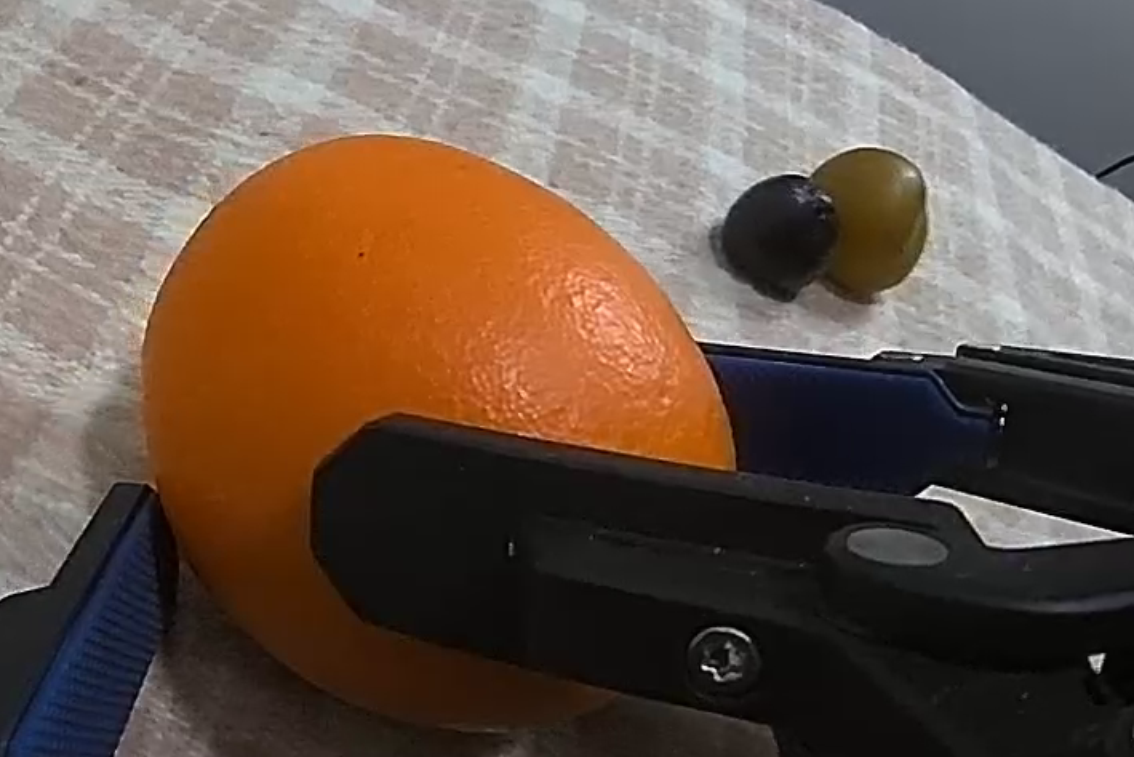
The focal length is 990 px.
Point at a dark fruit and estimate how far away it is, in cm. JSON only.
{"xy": [782, 228], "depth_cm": 20.7}
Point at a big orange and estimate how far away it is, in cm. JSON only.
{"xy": [373, 279], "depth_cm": 9.9}
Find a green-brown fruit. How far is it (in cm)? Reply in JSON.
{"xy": [880, 199], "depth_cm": 21.7}
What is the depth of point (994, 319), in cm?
24.3
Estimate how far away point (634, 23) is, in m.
0.267
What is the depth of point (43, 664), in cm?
7.7
